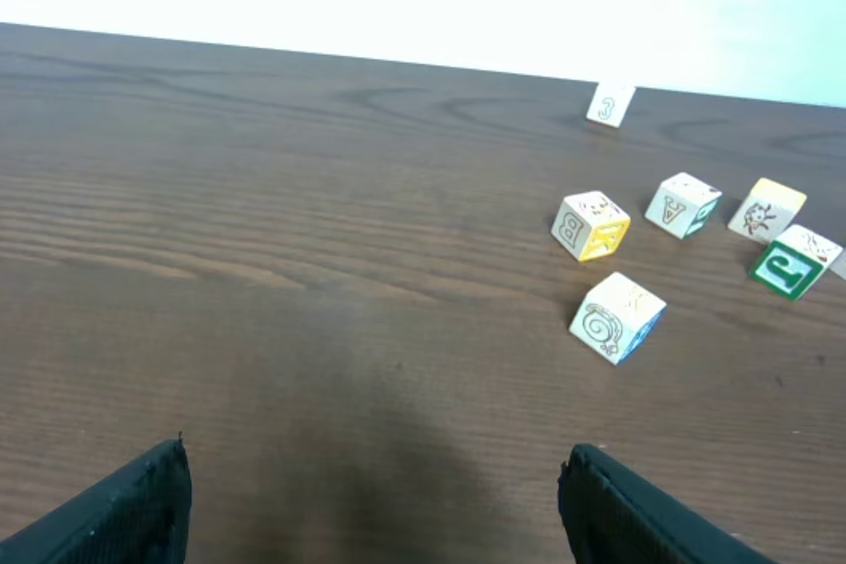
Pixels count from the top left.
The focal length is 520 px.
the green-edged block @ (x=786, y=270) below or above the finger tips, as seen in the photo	Above.
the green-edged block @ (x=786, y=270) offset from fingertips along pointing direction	8.5 in.
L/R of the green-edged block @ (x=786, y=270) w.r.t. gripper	Right.
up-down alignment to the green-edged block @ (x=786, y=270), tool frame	Down 2.2 in.
